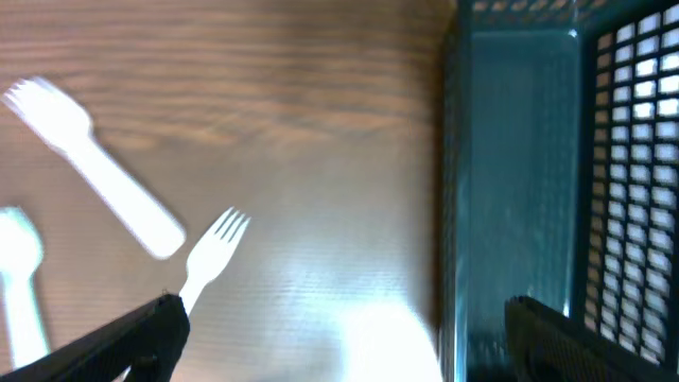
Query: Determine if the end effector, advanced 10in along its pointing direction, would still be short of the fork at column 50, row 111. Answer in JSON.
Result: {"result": false}
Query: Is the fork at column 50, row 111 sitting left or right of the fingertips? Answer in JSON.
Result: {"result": "left"}
